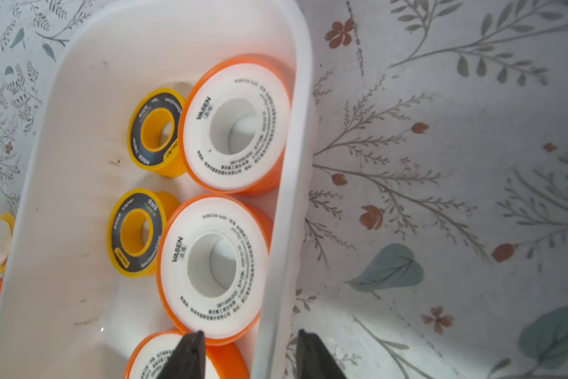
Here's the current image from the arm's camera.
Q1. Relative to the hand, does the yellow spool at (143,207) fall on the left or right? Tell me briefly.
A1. Left, judging by the image.

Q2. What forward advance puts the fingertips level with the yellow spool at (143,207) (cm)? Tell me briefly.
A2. Something like 9.8 cm.

